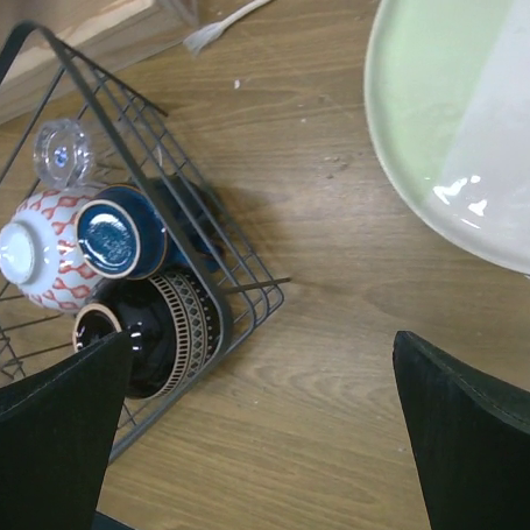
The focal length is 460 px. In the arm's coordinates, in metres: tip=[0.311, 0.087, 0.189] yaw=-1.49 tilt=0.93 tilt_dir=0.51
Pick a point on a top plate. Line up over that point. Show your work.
Top plate: at (521, 128)
Going straight down, the gripper lands at: (397, 298)
Offset right in the picture ≈ 0.072 m
Offset up in the picture ≈ 0.088 m
Picture right, in the arm's axes = (cos(yaw), sin(yaw)) = (cos(-1.49), sin(-1.49)) = (0.081, -0.997)
Picture up, in the arm's axes = (-sin(yaw), cos(yaw)) = (0.997, 0.081)
Move = offset right × picture right + offset up × picture up = 0.072 × (0.081, -0.997) + 0.088 × (0.997, 0.081) = (0.094, -0.065) m
New position = tip + move = (0.311, 0.087) + (0.094, -0.065) = (0.405, 0.022) m
Distance to move = √(0.094² + (-0.065)²) = 0.114 m
Lined up to begin with (within 0.02 m)? 0.114 ≥ 0.02, so no
